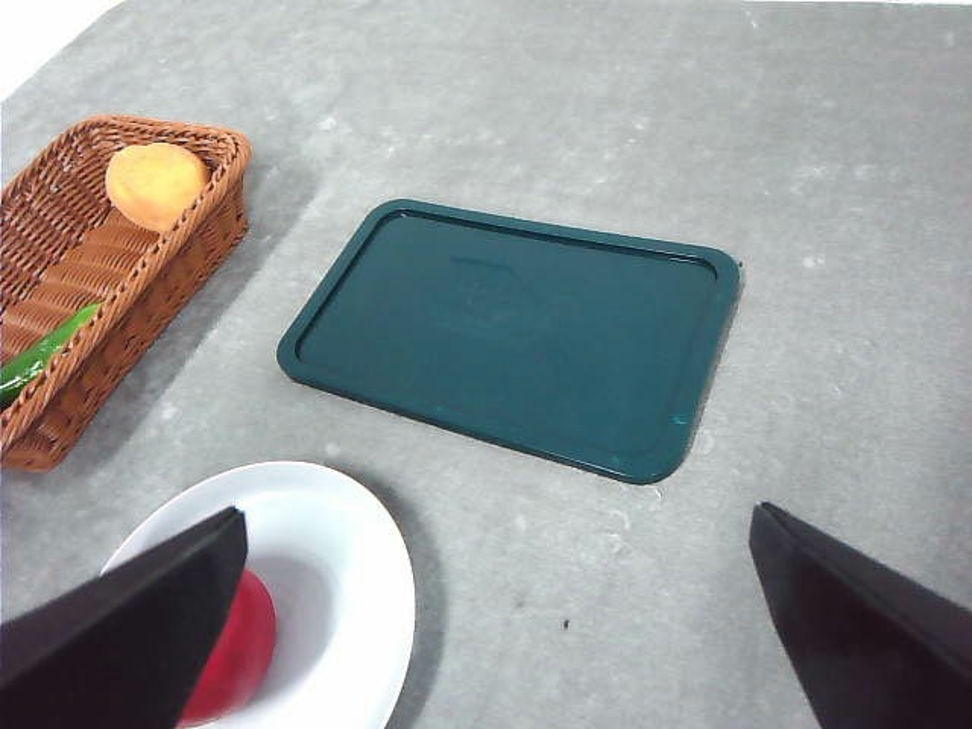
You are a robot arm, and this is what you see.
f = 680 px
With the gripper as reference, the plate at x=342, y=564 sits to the left.
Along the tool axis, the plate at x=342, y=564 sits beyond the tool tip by 18.9 cm.
